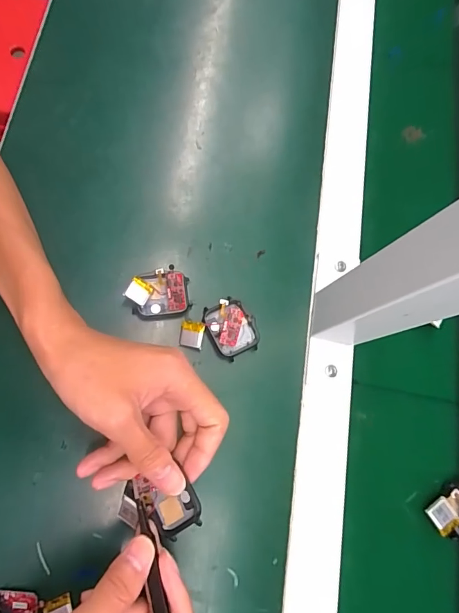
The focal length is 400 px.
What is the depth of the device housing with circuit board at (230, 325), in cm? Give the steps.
Opposite edges: (219, 300), (245, 352)
Physical size ≈ 4.8 cm
Size in pixels = sqrt((245 - 219)^2 + (352 - 300)^2) = 58 px
Depth = focal length * physical size / size in pixels = 400 * 4.8 / 58 = 33.1 cm
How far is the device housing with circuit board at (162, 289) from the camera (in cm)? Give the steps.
Opposite edges: (123, 294), (188, 294)
Physical size ≈ 5.4 cm
Size in pixels = 188 - 123 = 65 px
Depth = focal length * physical size / size in pixels = 400 * 5.4 / 65 = 33.2 cm
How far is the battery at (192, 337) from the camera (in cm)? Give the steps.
Opposite edges: (194, 321), (189, 348)
Physical size ≈ 2.3 cm
Size in pixels = sqrt((194 - 189)^2 + (348 - 321)^2) = 27 px
Depth = focal length * physical size / size in pixels = 400 * 2.3 / 27 = 34.1 cm
